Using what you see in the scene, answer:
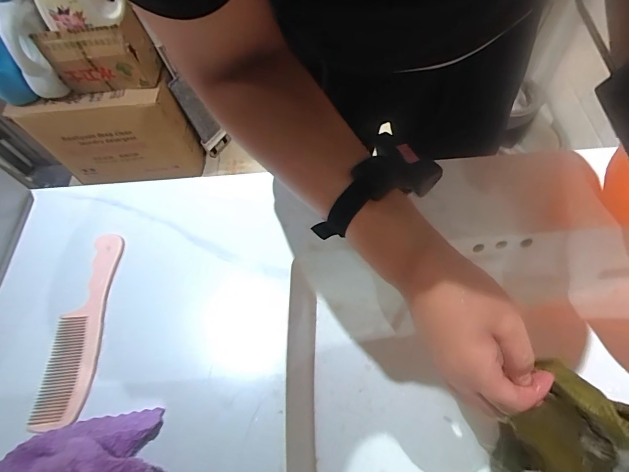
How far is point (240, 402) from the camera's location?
1.239ft

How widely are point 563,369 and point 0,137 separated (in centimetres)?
206.1

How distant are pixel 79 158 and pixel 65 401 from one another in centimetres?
119.3

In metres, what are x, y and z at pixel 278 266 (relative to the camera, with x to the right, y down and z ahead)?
(-0.041, 0.037, 0.445)

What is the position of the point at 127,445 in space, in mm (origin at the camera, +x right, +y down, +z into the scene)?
(-171, 194, 359)

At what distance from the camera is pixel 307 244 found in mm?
452

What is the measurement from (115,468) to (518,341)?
34.4 centimetres

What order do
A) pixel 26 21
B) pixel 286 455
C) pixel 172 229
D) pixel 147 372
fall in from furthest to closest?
pixel 26 21
pixel 172 229
pixel 147 372
pixel 286 455

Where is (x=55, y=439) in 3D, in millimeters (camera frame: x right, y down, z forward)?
(-237, 188, 364)

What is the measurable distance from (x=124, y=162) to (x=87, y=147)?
116 millimetres

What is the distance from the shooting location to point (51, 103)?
130.2cm

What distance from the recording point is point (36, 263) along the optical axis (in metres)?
0.47

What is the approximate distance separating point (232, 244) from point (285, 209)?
0.273 feet

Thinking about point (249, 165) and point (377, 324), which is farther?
point (249, 165)

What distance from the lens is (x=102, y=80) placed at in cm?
125.7

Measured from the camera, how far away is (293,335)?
0.41m

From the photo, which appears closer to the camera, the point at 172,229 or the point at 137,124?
the point at 172,229

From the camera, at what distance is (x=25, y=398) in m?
0.45

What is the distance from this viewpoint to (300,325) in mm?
438

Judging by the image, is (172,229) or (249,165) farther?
(249,165)

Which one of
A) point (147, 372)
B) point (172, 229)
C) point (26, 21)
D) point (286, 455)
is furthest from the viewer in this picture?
point (26, 21)

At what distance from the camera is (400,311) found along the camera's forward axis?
511 mm

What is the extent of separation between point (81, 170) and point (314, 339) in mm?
1247
